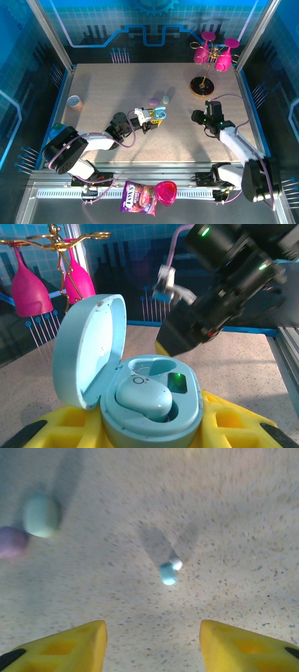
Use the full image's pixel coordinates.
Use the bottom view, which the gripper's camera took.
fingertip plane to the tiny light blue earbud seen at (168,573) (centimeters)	8.1
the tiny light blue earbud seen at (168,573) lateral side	right
